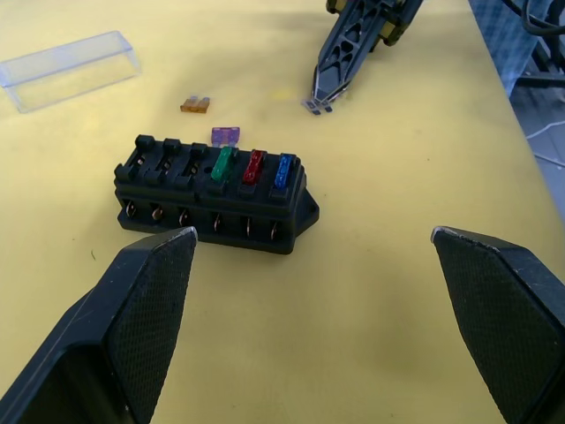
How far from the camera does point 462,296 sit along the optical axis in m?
0.087

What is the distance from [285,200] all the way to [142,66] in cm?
21.2

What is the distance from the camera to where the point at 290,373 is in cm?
13.4

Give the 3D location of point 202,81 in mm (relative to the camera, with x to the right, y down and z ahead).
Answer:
(-63, -103, 275)

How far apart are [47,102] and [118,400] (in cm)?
27.1

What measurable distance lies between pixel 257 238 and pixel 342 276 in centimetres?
4.5

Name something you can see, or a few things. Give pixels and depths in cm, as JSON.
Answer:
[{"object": "purple fuse", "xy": [227, 134], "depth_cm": 23.0}]

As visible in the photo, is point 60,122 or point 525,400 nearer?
point 525,400

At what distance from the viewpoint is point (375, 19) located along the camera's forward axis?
0.236 m

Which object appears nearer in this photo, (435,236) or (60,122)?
(435,236)

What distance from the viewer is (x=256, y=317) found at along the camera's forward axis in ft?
0.497

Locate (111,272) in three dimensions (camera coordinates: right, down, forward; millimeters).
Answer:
(-33, 12, 67)

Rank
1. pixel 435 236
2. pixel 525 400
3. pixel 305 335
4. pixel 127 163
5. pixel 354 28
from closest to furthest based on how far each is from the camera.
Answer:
pixel 525 400 → pixel 435 236 → pixel 305 335 → pixel 127 163 → pixel 354 28

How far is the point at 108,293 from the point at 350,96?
0.766 feet

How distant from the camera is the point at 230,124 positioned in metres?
0.240

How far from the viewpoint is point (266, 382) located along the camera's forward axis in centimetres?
13.2

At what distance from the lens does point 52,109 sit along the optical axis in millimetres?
258

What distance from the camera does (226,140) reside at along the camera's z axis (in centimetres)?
22.7
